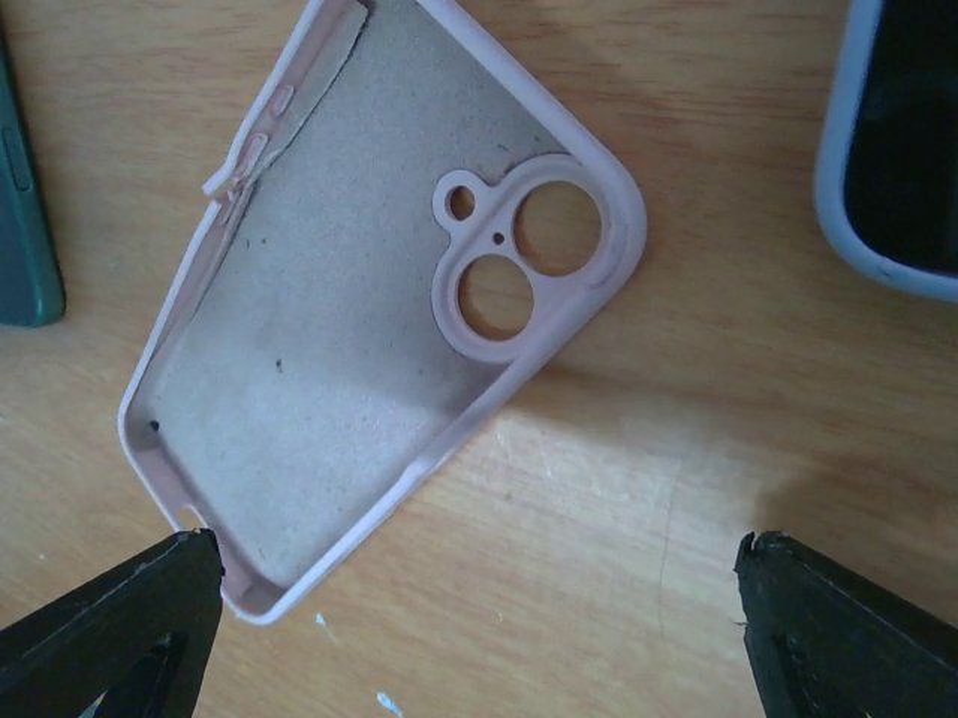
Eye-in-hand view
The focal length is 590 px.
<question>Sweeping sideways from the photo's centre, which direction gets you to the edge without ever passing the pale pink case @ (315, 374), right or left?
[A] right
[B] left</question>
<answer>[A]</answer>
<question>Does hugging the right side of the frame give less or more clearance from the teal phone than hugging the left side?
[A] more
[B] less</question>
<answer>[A]</answer>
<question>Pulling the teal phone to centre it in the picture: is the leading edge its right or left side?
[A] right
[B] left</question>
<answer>[A]</answer>
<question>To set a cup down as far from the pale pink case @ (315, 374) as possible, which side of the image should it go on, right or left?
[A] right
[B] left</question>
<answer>[A]</answer>
